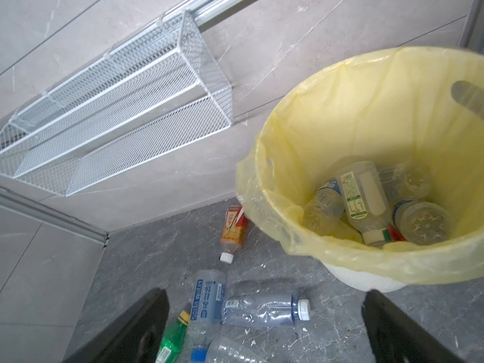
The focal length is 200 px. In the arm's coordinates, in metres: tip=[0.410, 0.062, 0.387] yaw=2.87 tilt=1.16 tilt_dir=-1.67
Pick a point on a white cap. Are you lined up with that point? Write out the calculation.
White cap: at (302, 303)
Going straight down, the gripper lands at: (337, 335)
Error right in the image: about -0.051 m
Error up in the image: about 0.047 m
Image right, in the arm's axes = (cos(yaw), sin(yaw)) = (cos(2.87), sin(2.87)) = (-0.963, 0.268)
Image up, in the arm's axes = (-sin(yaw), cos(yaw)) = (-0.268, -0.963)
Move = error right * image right + error up * image up = -0.051 * (-0.963, 0.268) + 0.047 * (-0.268, -0.963) = (0.037, -0.059) m
Target = tip + move = (0.410, 0.062) + (0.037, -0.059) = (0.447, 0.003) m
Length of the move = sqrt(0.037^2 + (-0.059)^2) = 0.070 m
Lined up (within 0.02 m)? 0.070 >= 0.02, so no
